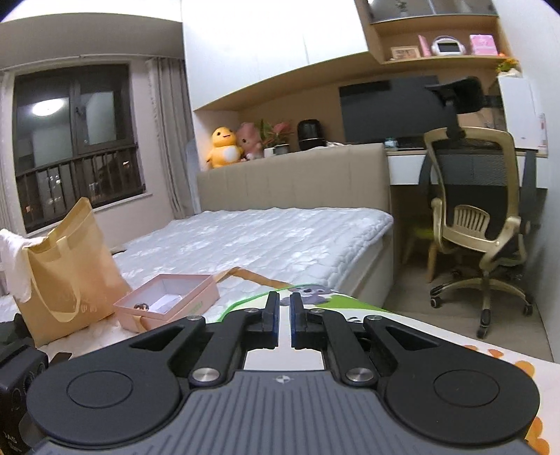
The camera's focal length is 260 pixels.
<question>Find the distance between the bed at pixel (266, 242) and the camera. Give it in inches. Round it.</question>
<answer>about 40 inches</answer>
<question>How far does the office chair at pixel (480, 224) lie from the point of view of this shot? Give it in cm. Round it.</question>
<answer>about 88 centimeters</answer>
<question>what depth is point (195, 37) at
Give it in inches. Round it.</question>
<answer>about 65 inches</answer>
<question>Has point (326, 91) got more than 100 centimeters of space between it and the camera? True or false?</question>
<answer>true</answer>
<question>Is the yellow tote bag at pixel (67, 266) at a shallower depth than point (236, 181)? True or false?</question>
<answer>true</answer>
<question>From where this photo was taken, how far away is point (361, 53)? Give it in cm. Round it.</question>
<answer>about 113 centimeters</answer>
